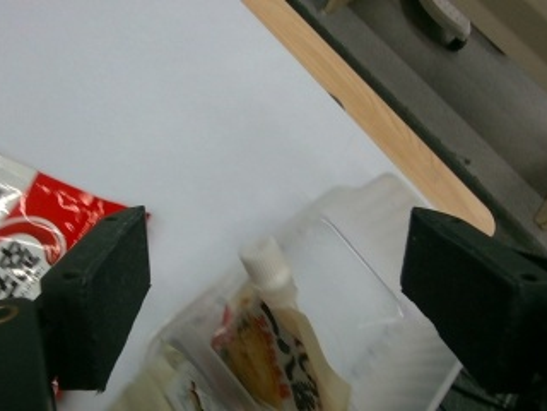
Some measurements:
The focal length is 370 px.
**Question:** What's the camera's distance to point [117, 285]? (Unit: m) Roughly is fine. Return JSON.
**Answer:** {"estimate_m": 0.08}

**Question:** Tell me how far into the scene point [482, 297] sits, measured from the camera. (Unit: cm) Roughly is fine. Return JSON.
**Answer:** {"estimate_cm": 7}

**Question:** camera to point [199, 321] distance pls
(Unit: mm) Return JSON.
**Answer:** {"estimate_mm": 287}

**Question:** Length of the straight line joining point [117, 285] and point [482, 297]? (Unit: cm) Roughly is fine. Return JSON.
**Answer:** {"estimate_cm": 7}

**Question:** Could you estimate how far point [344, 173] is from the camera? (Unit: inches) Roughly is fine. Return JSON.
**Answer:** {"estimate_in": 16}

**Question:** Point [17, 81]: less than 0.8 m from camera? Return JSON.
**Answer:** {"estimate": true}

